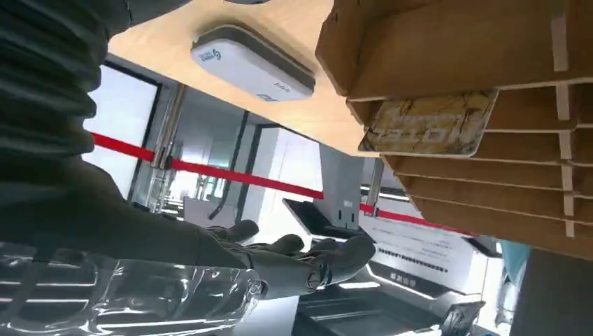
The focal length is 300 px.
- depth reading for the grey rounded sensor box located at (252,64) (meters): 0.30
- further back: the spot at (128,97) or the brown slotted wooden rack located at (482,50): spot at (128,97)
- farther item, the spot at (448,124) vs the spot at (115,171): spot at (115,171)
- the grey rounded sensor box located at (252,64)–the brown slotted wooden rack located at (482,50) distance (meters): 0.22
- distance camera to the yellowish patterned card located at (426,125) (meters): 0.12
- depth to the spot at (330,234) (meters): 1.41
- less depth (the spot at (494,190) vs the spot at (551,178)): spot at (551,178)
